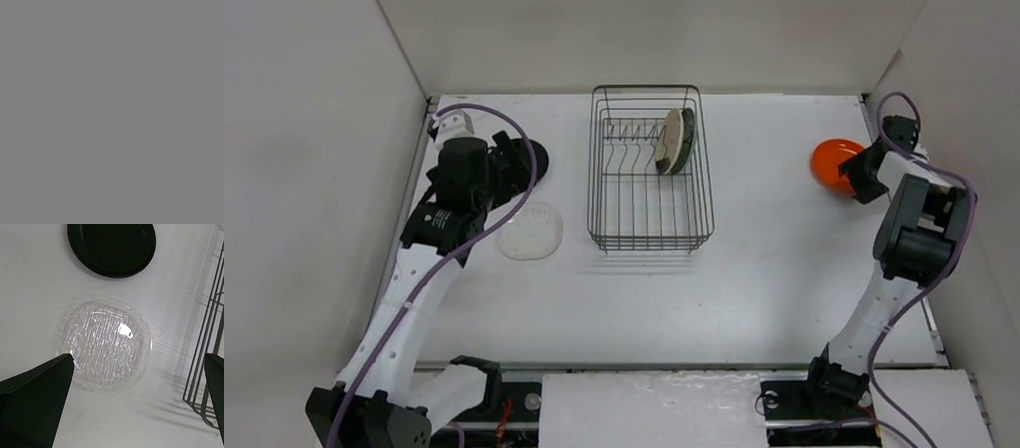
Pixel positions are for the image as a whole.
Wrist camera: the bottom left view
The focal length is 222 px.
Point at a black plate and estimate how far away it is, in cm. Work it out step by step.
Pixel: (111, 235)
Edges: (68, 236), (155, 236)
Size in the image = 155 − 68 = 87 px
True size ≈ 14.9 cm
Distance = focal length × true size ÷ size in the image = 222 × 14.9 ÷ 87 = 38.0 cm
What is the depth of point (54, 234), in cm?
35.3
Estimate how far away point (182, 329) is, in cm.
41.3
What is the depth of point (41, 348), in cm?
33.4
